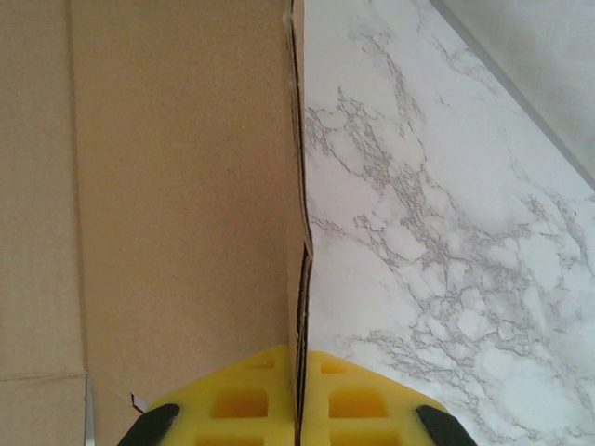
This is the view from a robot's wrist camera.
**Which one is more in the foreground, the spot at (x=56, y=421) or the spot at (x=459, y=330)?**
the spot at (x=56, y=421)

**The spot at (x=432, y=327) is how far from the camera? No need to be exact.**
~29 cm

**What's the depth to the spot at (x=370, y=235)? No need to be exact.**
~28 cm

